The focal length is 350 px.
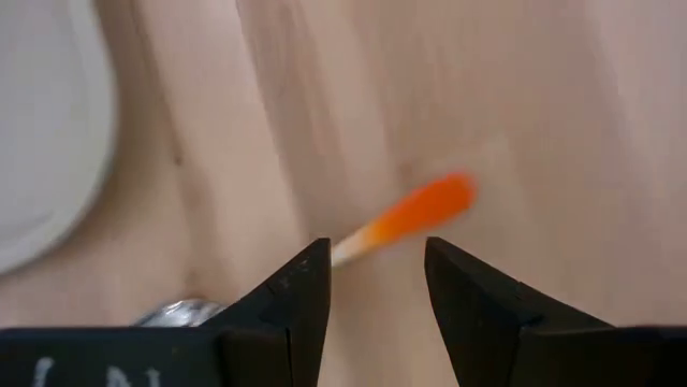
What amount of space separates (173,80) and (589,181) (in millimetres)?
192

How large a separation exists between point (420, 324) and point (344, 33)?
0.440 feet

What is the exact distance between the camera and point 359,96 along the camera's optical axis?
156 millimetres

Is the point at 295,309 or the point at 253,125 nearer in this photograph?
the point at 295,309

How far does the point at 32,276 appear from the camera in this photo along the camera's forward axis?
163 mm

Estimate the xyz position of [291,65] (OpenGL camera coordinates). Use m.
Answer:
(-0.025, 0.060, -0.157)

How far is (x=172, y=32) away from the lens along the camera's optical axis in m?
0.160

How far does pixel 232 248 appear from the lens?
0.159 m

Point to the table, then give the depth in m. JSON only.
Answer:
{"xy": [559, 129], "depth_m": 0.151}

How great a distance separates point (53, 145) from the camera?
0.163 meters

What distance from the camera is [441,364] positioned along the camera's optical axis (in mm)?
153

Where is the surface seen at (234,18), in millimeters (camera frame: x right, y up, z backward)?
(-52, 82, -159)

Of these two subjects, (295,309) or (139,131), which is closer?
(295,309)

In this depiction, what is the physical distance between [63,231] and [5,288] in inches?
2.01

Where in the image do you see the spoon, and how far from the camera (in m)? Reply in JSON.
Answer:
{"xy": [396, 223], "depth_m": 0.155}

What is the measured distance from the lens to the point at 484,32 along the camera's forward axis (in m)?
0.153

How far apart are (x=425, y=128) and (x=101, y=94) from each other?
0.479 ft

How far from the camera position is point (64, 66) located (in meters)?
0.162
